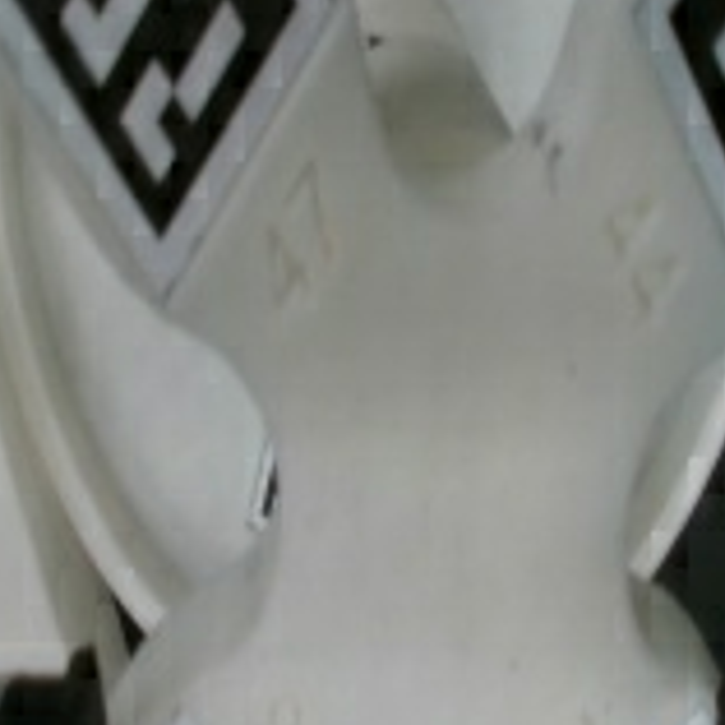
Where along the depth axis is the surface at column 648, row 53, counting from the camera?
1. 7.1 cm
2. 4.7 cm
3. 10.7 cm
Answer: 1
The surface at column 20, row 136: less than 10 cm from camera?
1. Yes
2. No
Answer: 2
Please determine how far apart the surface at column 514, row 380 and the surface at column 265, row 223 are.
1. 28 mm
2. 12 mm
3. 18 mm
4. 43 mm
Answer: 1
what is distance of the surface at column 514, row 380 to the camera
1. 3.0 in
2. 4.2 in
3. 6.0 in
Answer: 1
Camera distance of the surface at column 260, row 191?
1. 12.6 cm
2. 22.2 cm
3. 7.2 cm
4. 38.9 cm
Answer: 3
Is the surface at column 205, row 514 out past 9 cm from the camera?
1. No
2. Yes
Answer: 2
